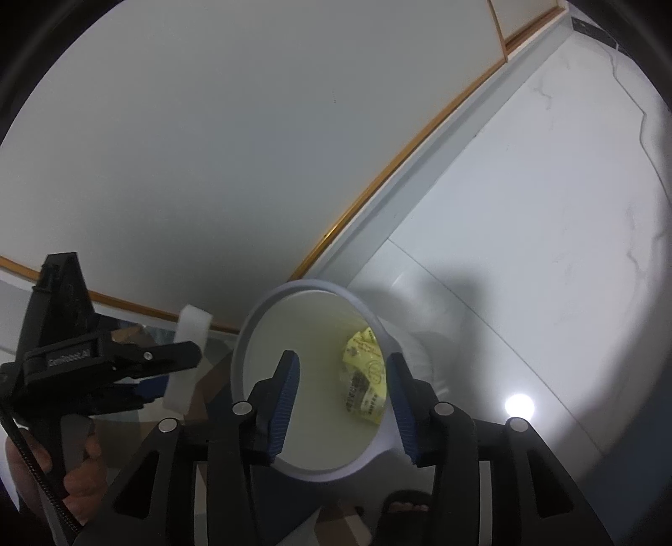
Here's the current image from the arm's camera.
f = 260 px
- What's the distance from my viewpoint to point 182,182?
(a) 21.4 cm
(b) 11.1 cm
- a
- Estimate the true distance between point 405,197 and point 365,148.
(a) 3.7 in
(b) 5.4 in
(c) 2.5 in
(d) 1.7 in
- b
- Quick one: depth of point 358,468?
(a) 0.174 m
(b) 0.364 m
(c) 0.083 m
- a
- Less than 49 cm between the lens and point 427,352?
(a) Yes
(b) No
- a
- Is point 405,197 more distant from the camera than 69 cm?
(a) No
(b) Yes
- a
